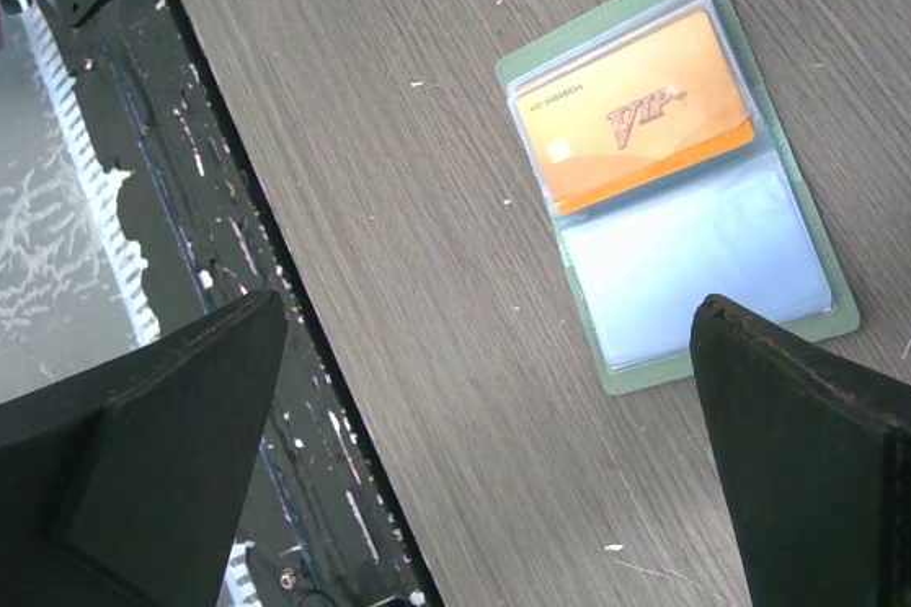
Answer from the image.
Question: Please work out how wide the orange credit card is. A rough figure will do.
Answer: around 6 cm

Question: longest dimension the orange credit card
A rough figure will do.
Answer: around 8 cm

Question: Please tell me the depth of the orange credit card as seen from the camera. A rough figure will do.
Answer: around 28 cm

